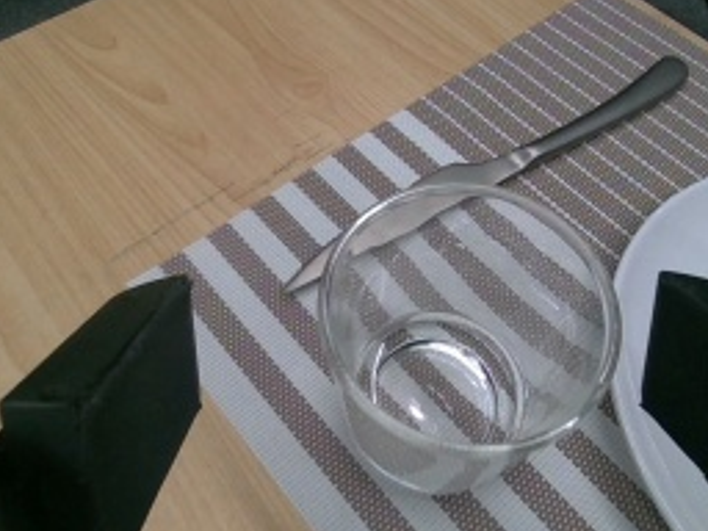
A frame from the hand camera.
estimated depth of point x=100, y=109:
11.4 in
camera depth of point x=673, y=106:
11.4 in
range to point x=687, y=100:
11.5 in
